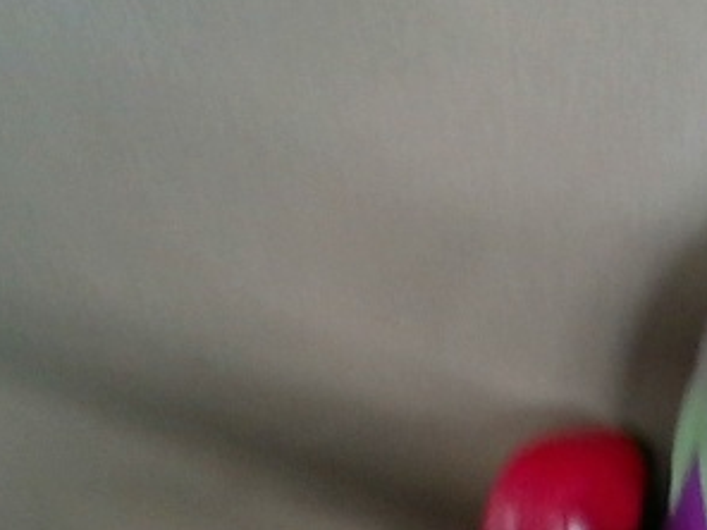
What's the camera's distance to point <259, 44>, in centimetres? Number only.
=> 16.2
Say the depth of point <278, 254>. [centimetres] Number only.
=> 16.9
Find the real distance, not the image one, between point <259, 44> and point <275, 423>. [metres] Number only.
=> 0.069
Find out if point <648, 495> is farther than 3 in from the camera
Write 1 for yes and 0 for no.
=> 1
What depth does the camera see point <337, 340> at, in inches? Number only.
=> 6.7
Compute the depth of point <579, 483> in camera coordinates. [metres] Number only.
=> 0.149
